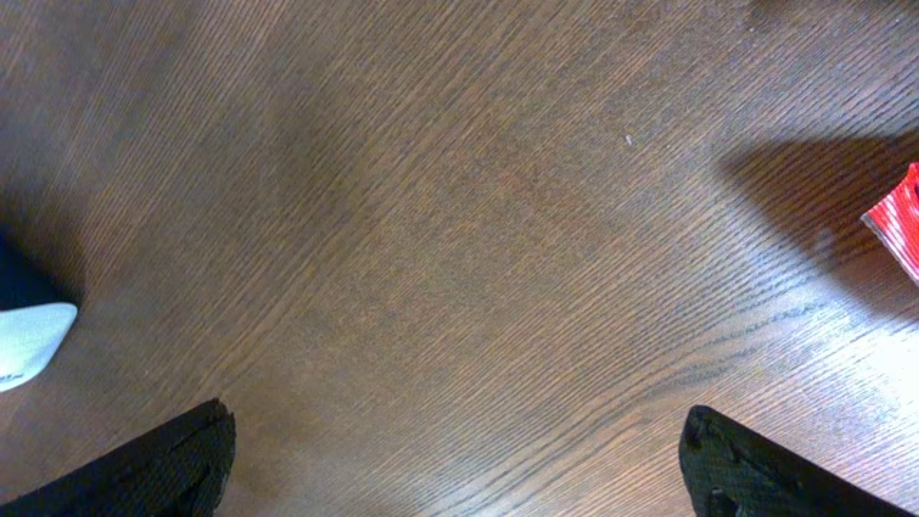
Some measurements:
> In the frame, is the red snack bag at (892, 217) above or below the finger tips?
above
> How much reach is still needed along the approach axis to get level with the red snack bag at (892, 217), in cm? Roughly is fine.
7
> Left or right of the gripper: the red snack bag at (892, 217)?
right
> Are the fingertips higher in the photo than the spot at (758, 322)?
no
